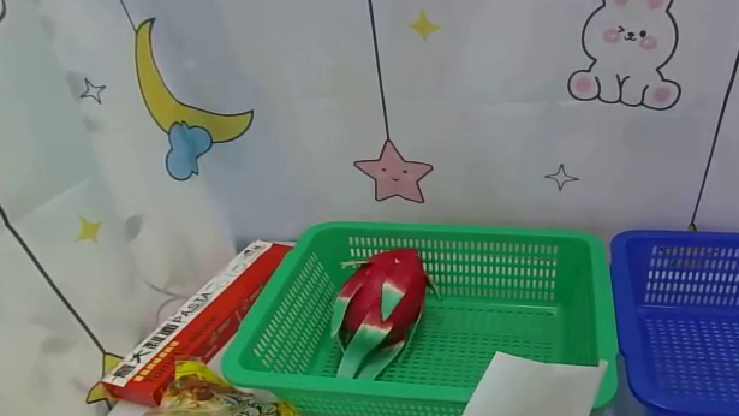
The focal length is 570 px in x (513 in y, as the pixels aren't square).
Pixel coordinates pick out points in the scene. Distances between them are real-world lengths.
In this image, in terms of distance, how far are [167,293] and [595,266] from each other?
51.1cm

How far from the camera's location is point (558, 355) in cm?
57.8

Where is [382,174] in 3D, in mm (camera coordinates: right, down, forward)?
(19, -47, 739)

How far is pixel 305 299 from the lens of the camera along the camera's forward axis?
64.1cm

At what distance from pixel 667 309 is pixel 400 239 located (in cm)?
33.1

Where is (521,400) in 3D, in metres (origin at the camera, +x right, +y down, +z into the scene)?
(0.082, 0.116, 0.290)

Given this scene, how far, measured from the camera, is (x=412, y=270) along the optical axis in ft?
2.034

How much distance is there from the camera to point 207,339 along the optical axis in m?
0.657

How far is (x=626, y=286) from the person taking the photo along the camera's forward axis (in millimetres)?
523

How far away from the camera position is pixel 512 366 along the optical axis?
0.929ft

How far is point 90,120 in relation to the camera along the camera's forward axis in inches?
24.66

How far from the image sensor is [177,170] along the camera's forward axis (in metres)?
0.736

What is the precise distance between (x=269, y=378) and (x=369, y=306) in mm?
125

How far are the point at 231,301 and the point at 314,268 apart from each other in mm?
116

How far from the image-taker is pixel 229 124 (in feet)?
2.520

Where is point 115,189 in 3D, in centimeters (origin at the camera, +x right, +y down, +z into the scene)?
(-26.2, -1.8, 65.2)
